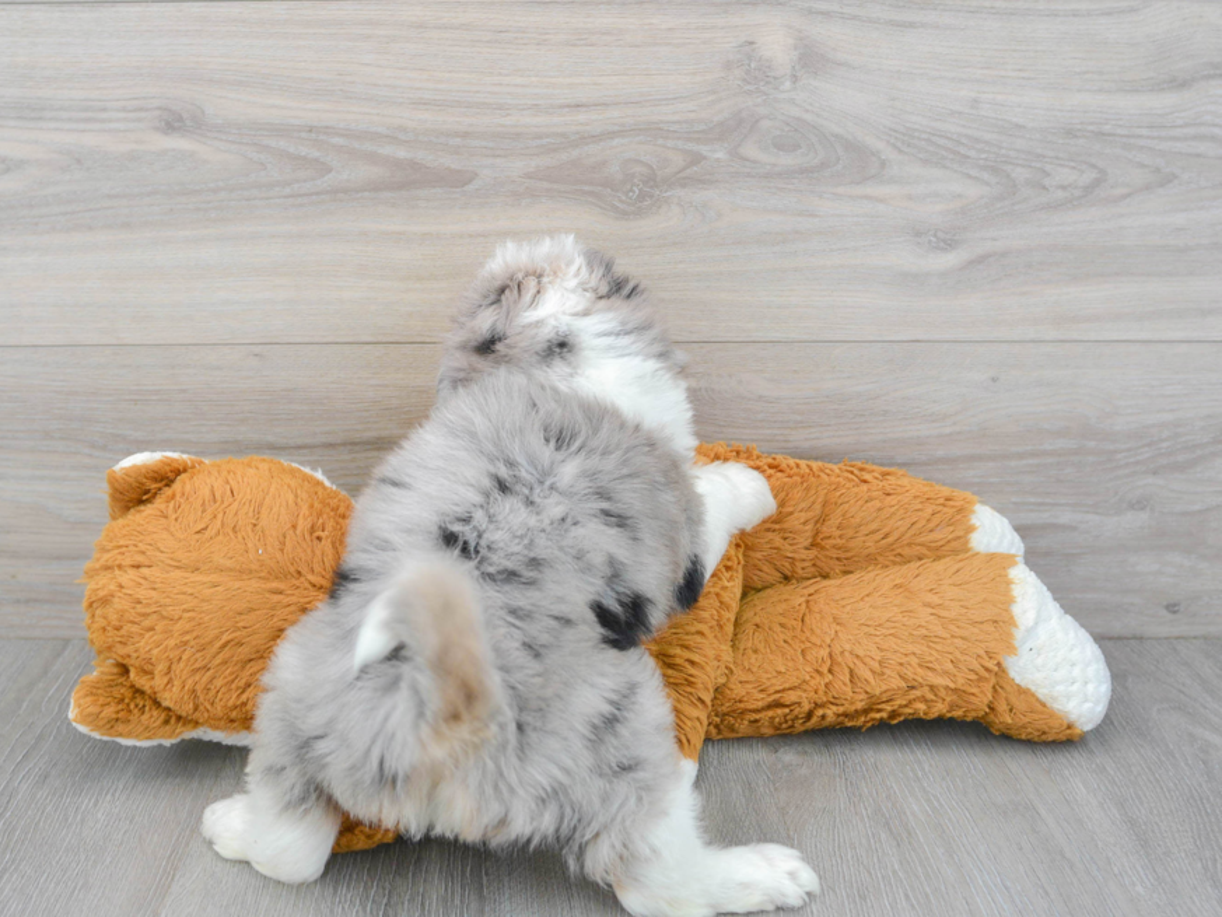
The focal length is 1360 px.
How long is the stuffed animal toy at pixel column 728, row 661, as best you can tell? Approx. 480mm
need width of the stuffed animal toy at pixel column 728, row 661 Approx. 141mm
